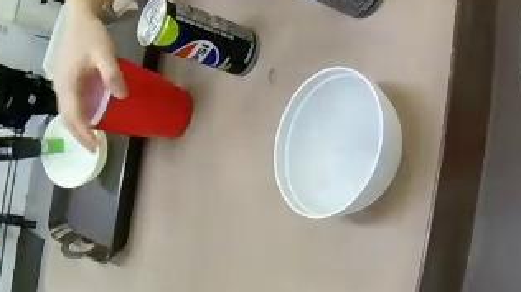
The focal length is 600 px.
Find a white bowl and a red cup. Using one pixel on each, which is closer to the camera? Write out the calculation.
White bowl: at (338, 141), depth ≈ 47.1 cm
Red cup: at (155, 109), depth ≈ 64.1 cm
Depths: 47.1 < 64.1
Answer: white bowl
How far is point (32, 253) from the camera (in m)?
3.663
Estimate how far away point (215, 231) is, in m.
0.615
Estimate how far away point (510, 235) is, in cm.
34.0
